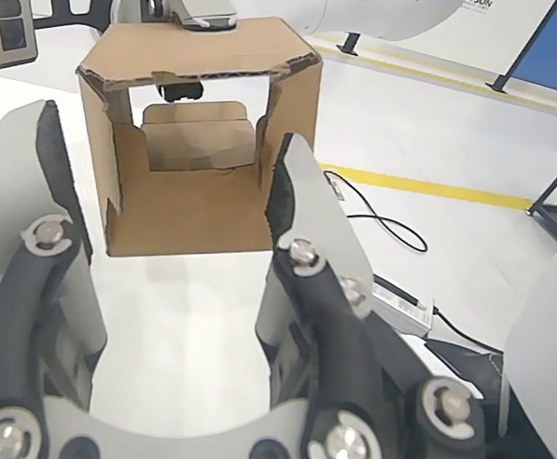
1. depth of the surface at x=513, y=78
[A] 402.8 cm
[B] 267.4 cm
A
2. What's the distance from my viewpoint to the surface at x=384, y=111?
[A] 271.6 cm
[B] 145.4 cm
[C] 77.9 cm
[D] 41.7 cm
A
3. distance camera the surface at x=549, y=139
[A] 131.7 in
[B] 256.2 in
A
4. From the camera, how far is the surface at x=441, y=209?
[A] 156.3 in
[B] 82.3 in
B
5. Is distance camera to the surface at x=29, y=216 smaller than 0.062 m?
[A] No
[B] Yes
A
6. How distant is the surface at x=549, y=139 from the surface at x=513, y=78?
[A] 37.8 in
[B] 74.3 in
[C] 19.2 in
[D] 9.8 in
A
